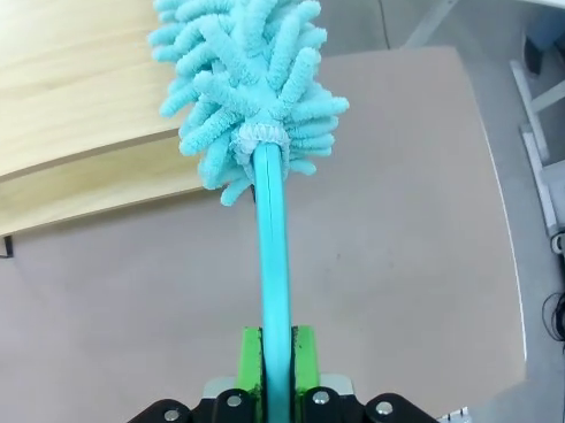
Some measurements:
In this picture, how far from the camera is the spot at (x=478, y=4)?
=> 161.9 centimeters
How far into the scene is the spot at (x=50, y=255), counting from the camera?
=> 55.6 centimeters
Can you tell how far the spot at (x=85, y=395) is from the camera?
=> 53.3 centimeters
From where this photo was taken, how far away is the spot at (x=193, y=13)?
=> 15.0 centimeters
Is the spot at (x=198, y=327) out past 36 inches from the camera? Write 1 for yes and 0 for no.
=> 0
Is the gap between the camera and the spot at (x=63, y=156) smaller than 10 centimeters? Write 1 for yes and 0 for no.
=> 0
